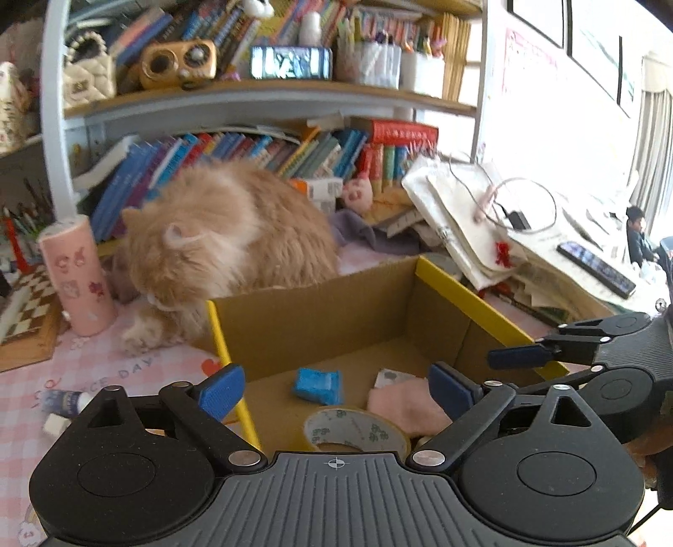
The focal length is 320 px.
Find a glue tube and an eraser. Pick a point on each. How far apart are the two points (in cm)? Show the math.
Glue tube: at (78, 399), depth ≈ 23.2 cm
Eraser: at (316, 386), depth ≈ 30.3 cm
Offset in the image plane ≈ 25.4 cm
Depth offset = 30.3 − 23.2 = 7.1 cm
Straight-line distance = √(offset in the image plane² + depth offset²) = √(25.4² + 7.1²) = 26.4 cm
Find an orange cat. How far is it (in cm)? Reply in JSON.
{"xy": [227, 228], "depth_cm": 34.7}
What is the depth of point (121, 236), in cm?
53.4
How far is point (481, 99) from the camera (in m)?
0.623
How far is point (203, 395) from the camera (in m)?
0.095
